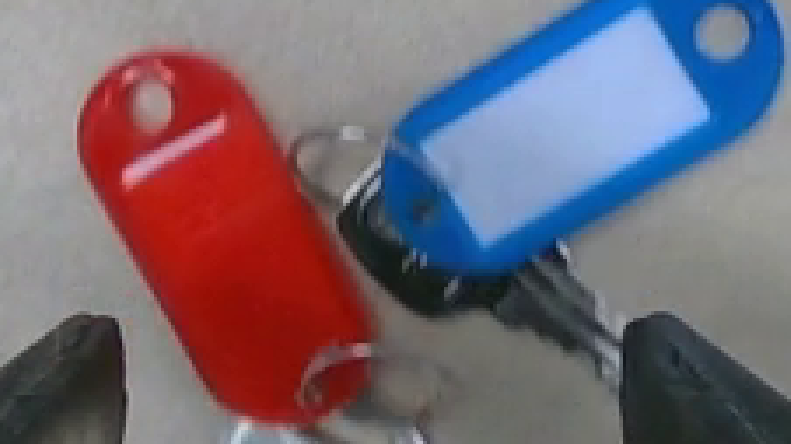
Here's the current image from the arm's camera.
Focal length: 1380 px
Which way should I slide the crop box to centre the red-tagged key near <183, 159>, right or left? Left
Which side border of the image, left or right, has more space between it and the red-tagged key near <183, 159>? Right
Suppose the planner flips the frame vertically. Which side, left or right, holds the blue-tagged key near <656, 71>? Right
